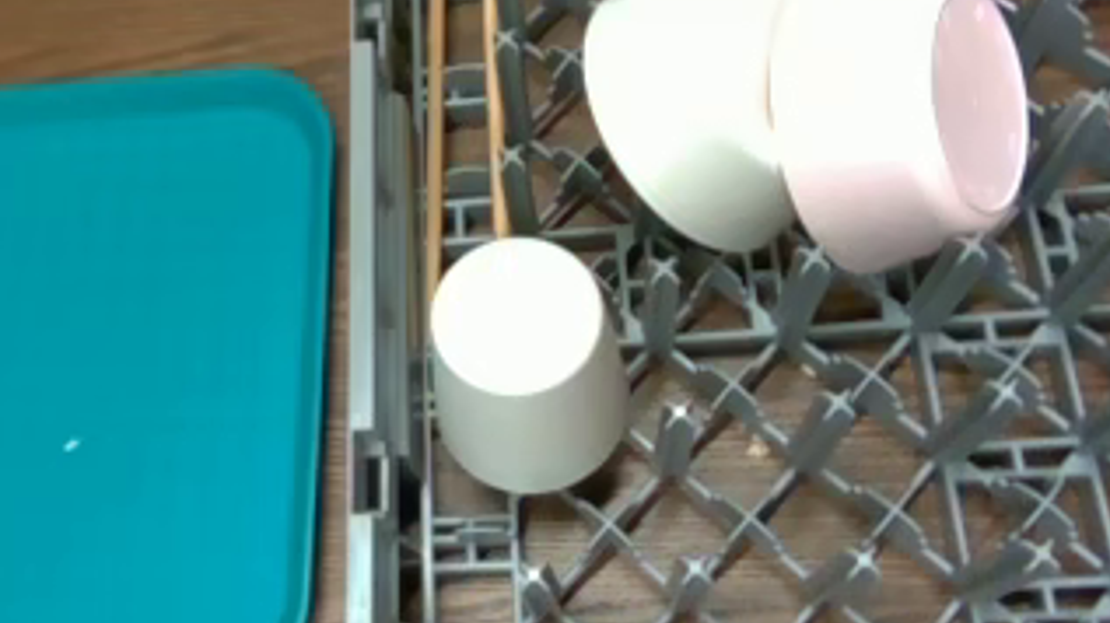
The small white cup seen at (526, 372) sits 0.363 metres from the camera.
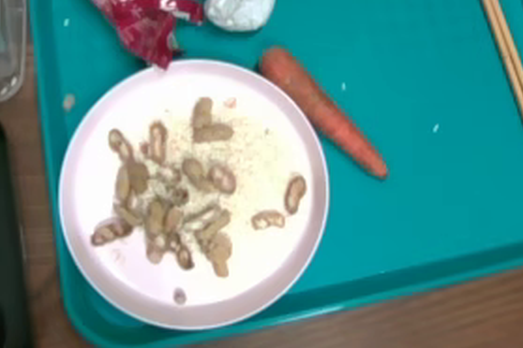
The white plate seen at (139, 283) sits 0.421 metres from the camera.
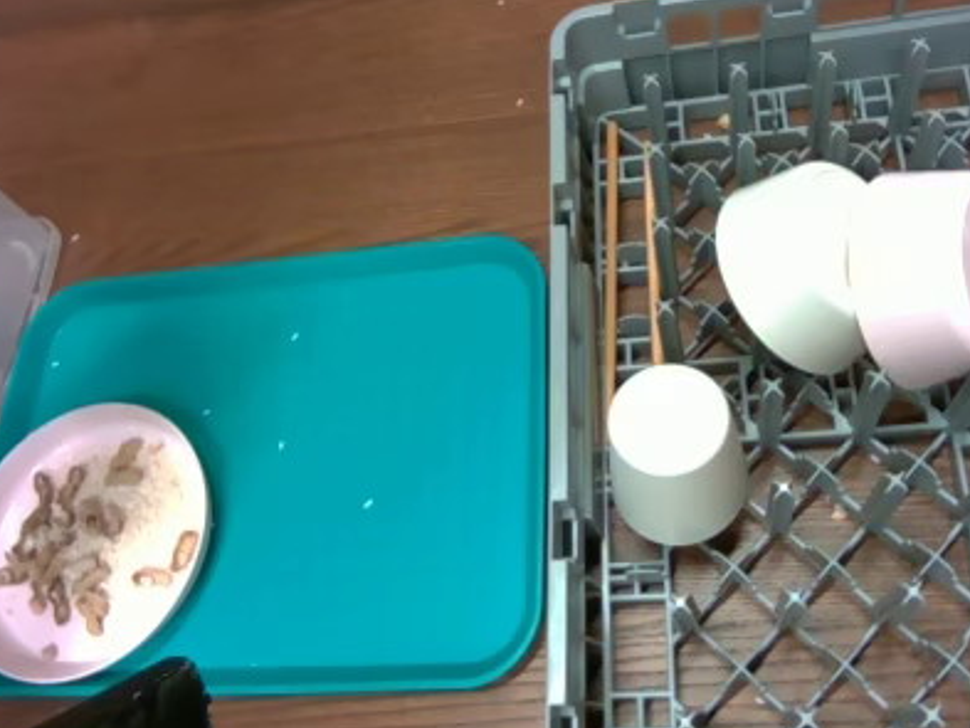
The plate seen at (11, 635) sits 0.526 metres from the camera.
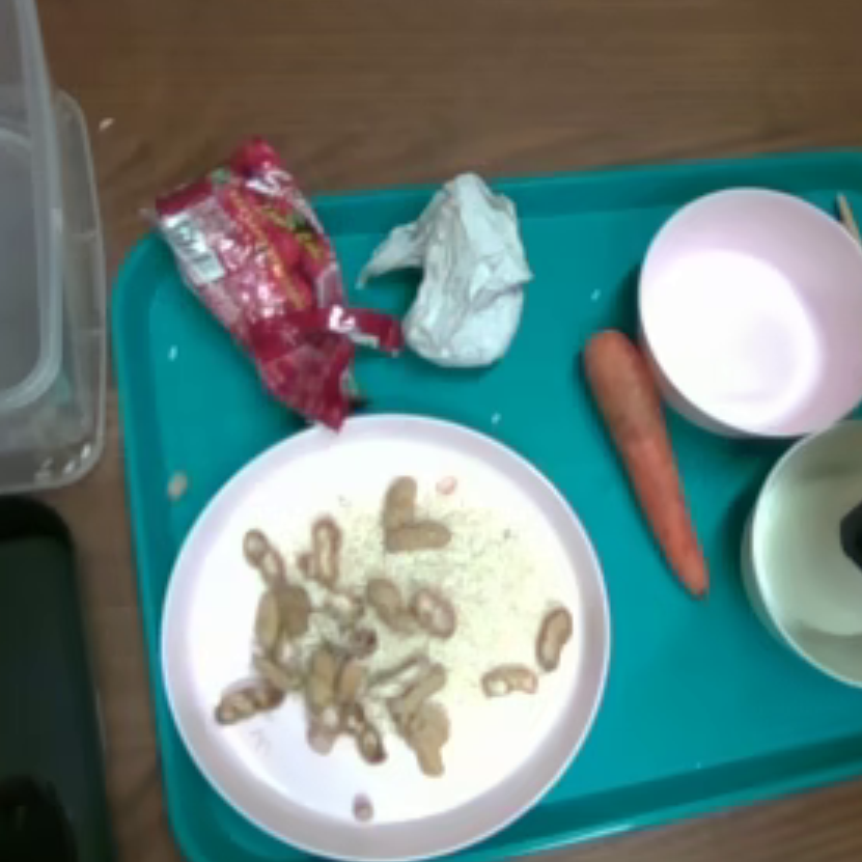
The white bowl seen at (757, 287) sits 0.496 metres from the camera.
